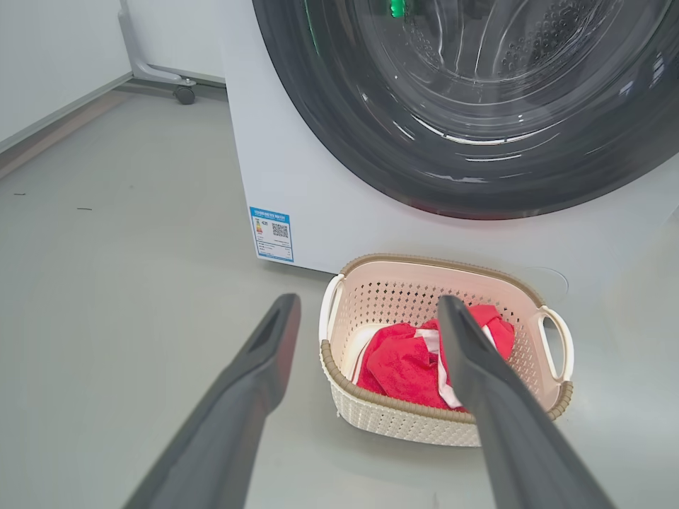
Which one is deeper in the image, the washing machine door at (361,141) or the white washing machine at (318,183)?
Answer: The white washing machine
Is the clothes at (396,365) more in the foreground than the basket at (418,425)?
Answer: No
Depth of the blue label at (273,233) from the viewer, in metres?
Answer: 0.61 m
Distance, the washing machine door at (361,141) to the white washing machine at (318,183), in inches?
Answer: 4 in
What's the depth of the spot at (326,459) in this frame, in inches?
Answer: 17 in
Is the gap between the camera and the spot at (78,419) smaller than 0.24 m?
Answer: No
